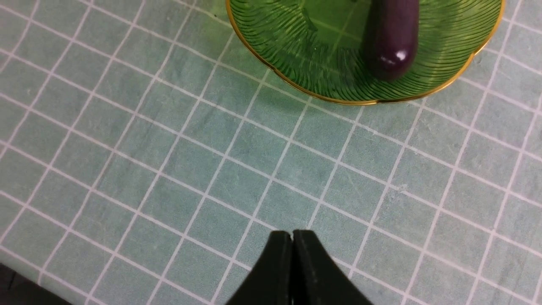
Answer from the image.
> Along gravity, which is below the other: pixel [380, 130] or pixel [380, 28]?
pixel [380, 130]
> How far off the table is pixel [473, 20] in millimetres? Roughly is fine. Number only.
16
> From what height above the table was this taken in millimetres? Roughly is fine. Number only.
342
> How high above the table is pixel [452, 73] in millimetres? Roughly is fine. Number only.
30
